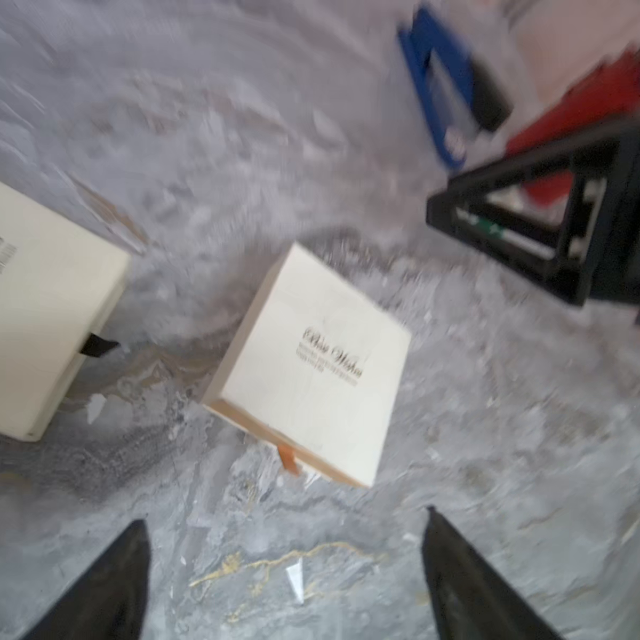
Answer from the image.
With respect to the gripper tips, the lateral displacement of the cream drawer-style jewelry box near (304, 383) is 0.9 centimeters to the right.
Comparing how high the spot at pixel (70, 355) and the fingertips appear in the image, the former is higher.
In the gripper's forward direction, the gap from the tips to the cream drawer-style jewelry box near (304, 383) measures 8.1 centimeters.
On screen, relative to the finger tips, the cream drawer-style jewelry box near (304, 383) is higher.
